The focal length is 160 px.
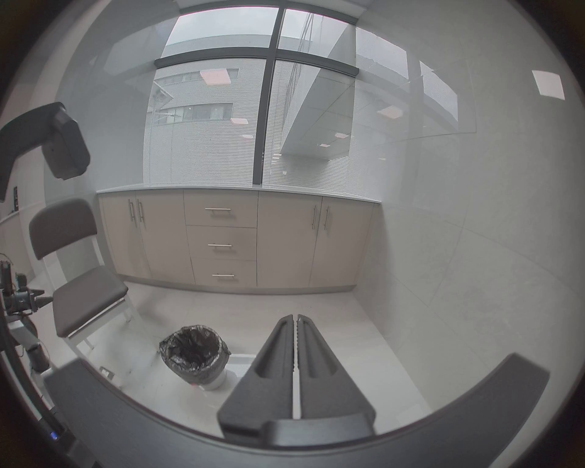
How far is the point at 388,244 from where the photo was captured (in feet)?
2.91

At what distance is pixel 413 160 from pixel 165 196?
142.1 cm

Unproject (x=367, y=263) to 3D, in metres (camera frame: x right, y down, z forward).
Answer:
(0.561, 0.211, 1.101)

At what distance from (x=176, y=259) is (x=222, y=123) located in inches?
45.44

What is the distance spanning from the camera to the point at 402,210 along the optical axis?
77.6 centimetres

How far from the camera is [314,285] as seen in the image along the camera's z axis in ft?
3.75

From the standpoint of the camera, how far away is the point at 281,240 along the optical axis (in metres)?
0.98

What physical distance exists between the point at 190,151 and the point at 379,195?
1584 millimetres

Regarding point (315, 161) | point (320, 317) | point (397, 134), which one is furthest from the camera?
point (315, 161)

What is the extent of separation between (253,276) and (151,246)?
75.7 centimetres

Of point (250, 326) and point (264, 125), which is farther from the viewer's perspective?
point (264, 125)

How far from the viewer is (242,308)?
1012 mm

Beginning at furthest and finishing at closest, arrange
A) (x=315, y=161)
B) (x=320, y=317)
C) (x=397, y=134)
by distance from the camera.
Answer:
(x=315, y=161)
(x=320, y=317)
(x=397, y=134)

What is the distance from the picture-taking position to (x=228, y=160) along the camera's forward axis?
1246 millimetres

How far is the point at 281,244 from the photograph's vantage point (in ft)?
3.23

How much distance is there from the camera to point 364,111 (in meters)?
1.05

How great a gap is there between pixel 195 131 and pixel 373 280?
188.1cm

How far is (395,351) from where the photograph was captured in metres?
0.71

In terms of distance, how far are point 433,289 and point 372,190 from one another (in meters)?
0.76

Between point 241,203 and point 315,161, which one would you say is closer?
point 241,203

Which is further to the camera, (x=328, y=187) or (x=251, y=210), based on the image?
(x=328, y=187)

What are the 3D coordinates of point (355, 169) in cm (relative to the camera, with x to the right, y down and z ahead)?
(55.7, -57.3, 126.5)

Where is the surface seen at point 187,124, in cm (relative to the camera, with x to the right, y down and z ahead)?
(-92.2, -97.4, 105.6)
